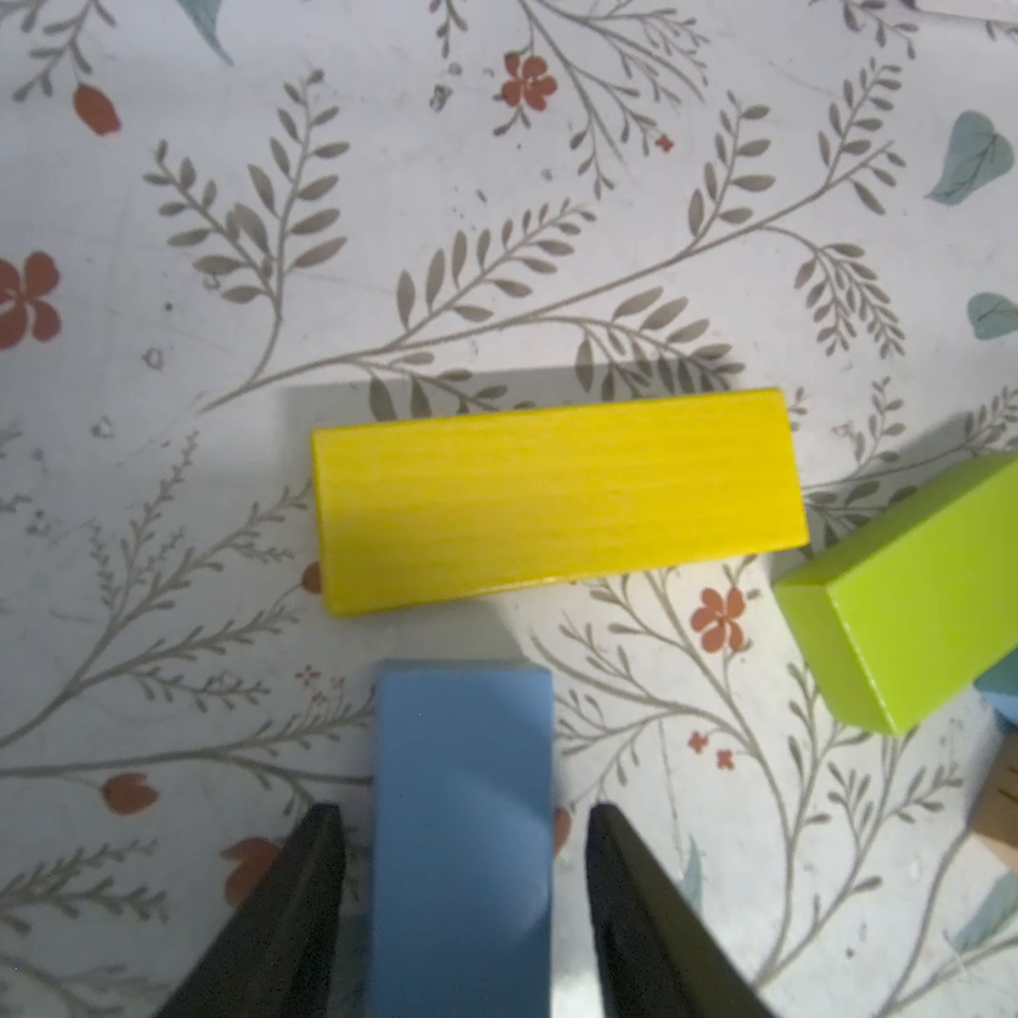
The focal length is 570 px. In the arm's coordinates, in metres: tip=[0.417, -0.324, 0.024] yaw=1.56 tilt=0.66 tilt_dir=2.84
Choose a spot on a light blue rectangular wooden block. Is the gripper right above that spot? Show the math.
Light blue rectangular wooden block: pixel (462, 749)
Spot straight below the gripper: (460, 829)
Offset right in the image ≈ -0.001 m
Offset up in the image ≈ 0.014 m
Image right, in the arm's axes = (cos(yaw), sin(yaw)) = (cos(1.56), sin(1.56)) = (0.011, 1.000)
Image up, in the arm's axes = (-sin(yaw), cos(yaw)) = (-1.000, 0.011)
Move = offset right × image right + offset up × image up = -0.001 × (0.011, 1.000) + 0.014 × (-1.000, 0.011) = (-0.014, -0.001) m
Goal = tip + move = (0.417, -0.324) + (-0.014, -0.001) = (0.403, -0.325) m
Length of the move = √((-0.014)² + (-0.001)²) = 0.014 m
Lined up (within 0.02 m)? 0.014 < 0.02, so yes
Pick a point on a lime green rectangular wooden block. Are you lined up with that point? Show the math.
Lime green rectangular wooden block: pixel (934, 590)
Spot straight below the gripper: (460, 829)
Offset right in the image ≈ 0.093 m
Offset up in the image ≈ 0.037 m
Image right, in the arm's axes = (cos(yaw), sin(yaw)) = (cos(1.56), sin(1.56)) = (0.011, 1.000)
Image up, in the arm's axes = (-sin(yaw), cos(yaw)) = (-1.000, 0.011)
Move = offset right × image right + offset up × image up = 0.093 × (0.011, 1.000) + 0.037 × (-1.000, 0.011) = (-0.036, 0.093) m
Goal = tip + move = (0.417, -0.324) + (-0.036, 0.093) = (0.381, -0.231) m
Length of the move = √((-0.036)² + 0.093²) = 0.100 m
Lined up (within 0.02 m)? 0.100 ≥ 0.02, so no
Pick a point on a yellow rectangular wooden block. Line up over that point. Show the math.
Yellow rectangular wooden block: pixel (557, 497)
Spot straight below the gripper: (460, 829)
Offset right in the image ≈ 0.015 m
Offset up in the image ≈ 0.052 m
Image right, in the arm's axes = (cos(yaw), sin(yaw)) = (cos(1.56), sin(1.56)) = (0.011, 1.000)
Image up, in the arm's axes = (-sin(yaw), cos(yaw)) = (-1.000, 0.011)
Move = offset right × image right + offset up × image up = 0.015 × (0.011, 1.000) + 0.052 × (-1.000, 0.011) = (-0.052, 0.016) m
Goal = tip + move = (0.417, -0.324) + (-0.052, 0.016) = (0.365, -0.308) m
Length of the move = √((-0.052)² + 0.016²) = 0.054 m
Lined up already (within 0.02 m)? 0.054 ≥ 0.02, so no
